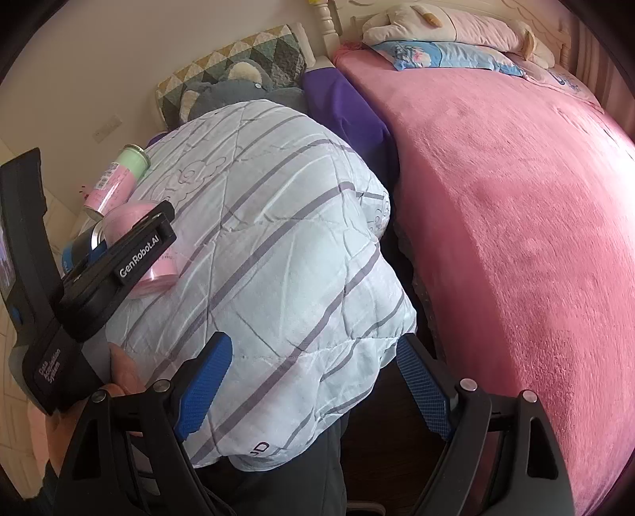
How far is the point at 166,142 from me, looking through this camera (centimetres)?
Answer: Roughly 36.5 centimetres.
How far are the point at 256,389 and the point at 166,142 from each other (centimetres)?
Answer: Roughly 46.7 centimetres.
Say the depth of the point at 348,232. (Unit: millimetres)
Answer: Roughly 195 millimetres.
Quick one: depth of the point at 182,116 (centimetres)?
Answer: Roughly 74.4 centimetres.
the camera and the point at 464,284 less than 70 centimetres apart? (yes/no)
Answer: Yes.
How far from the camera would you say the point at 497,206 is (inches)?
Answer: Roughly 11.9 inches.
